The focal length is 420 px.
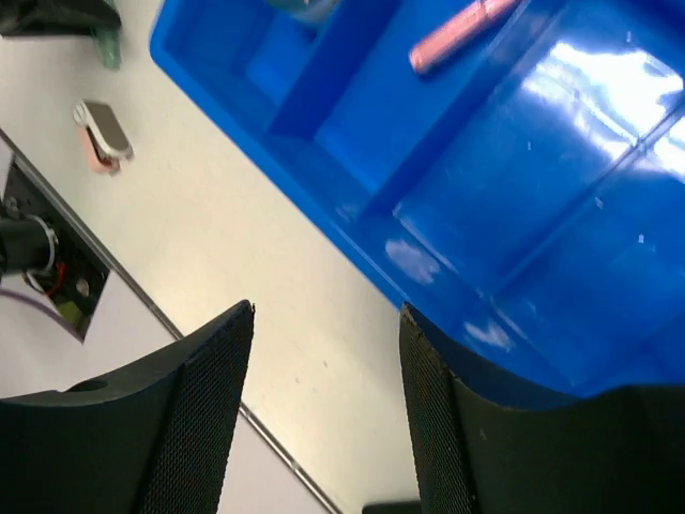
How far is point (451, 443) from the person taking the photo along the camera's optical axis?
0.076 m

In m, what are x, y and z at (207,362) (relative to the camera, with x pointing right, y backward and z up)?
(-0.032, -0.099, -0.023)

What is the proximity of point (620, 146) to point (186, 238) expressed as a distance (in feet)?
1.131

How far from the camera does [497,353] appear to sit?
22.5 cm

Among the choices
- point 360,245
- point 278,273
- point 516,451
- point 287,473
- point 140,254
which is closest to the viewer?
point 516,451

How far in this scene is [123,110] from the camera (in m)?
0.403

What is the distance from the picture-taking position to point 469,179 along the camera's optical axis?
263 millimetres

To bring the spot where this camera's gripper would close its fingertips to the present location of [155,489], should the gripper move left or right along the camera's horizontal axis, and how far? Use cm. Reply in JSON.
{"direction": "left", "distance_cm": 2.7}

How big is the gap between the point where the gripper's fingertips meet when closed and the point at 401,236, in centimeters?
13.2

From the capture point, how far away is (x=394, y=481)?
1.104 feet

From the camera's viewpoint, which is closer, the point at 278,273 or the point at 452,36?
the point at 452,36

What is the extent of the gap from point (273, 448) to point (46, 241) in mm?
338

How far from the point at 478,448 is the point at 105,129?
0.440 metres

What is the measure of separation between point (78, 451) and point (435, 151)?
0.239 m

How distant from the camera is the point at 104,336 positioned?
0.479 metres

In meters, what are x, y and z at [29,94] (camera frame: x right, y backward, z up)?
(-0.354, -0.469, 0.191)

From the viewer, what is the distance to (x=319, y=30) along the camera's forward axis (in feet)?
0.957

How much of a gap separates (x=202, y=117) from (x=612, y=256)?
324 millimetres

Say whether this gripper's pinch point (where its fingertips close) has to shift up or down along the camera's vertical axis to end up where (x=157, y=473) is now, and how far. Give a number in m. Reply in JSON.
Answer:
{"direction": "down", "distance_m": 0.021}

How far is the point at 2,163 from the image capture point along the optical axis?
514 millimetres

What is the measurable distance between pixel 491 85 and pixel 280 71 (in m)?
0.154

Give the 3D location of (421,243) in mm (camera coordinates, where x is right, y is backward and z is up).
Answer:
(52, -281, 13)

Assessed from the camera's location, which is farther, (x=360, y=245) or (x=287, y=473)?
(x=287, y=473)

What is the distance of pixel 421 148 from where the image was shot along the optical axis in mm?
234

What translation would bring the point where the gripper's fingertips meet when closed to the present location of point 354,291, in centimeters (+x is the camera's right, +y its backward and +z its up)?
(1.5, -17.2, -0.5)

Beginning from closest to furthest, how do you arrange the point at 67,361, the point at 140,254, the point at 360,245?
1. the point at 360,245
2. the point at 140,254
3. the point at 67,361
